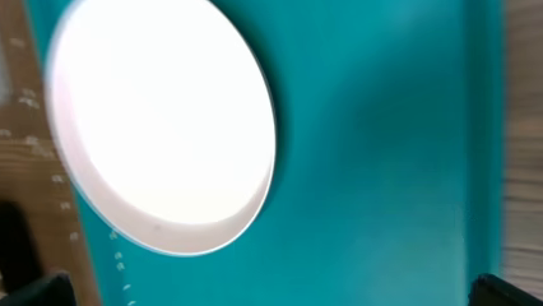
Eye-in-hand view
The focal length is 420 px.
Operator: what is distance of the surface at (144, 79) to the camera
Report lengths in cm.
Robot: 28.1cm
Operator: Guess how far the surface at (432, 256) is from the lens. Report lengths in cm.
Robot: 23.5cm
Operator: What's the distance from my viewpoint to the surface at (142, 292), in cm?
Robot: 35.3cm
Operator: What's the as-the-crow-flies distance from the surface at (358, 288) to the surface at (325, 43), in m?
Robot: 0.152m
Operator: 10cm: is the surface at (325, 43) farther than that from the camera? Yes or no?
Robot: Yes
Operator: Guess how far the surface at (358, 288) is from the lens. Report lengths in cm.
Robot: 26.2cm
